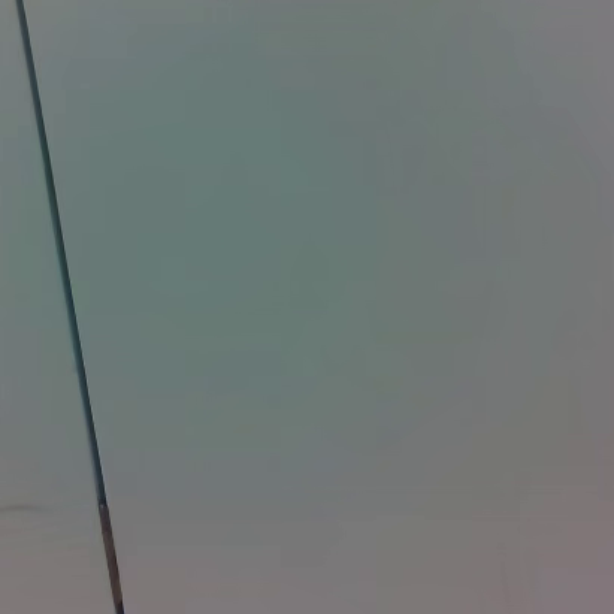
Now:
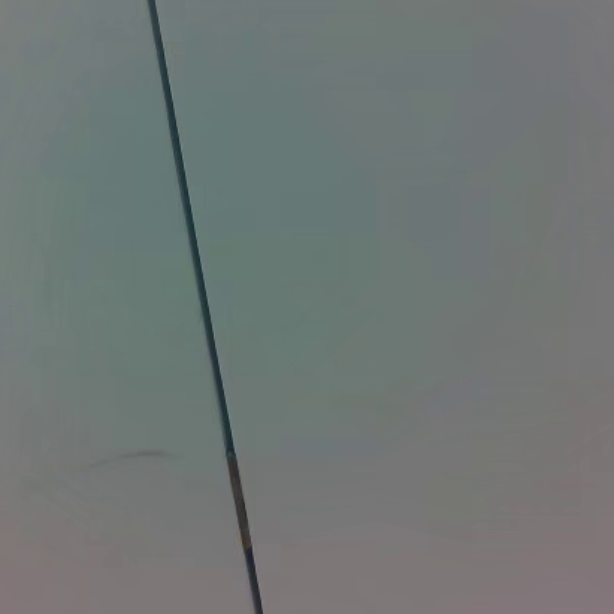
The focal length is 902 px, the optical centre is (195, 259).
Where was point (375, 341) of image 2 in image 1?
[516, 284]
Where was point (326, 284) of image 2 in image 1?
[466, 227]
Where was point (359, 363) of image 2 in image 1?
[498, 306]
